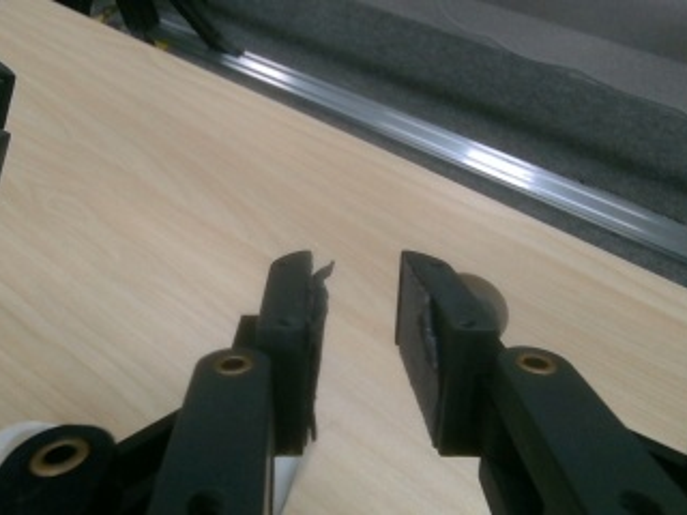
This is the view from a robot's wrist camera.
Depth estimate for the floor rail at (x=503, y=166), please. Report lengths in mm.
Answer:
approx. 1151mm
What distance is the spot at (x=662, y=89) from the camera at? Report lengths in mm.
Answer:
approx. 1296mm
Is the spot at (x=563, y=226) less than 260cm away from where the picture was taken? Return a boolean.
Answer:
true
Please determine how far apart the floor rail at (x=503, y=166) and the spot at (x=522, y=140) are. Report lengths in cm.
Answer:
approx. 11.4cm
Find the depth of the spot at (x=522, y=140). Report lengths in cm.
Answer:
approx. 120.6cm
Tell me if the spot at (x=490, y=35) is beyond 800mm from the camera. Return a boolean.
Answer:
true
